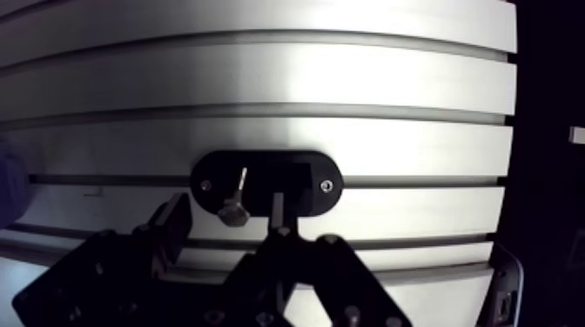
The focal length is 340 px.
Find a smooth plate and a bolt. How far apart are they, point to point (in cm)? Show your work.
Smooth plate: pixel (269, 73), depth ≈ 21.2 cm
Bolt: pixel (326, 184), depth ≈ 22.1 cm
Difference across the image ≈ 8.2 cm
Depth difference = 22.1 - 21.2 = 0.9 cm
Straight-line distance = √(difference across the image² + depth difference²) = √(8.2² + 0.9²) = 8.2 cm
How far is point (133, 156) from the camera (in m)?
0.228
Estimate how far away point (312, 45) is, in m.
0.207
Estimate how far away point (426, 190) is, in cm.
23.4
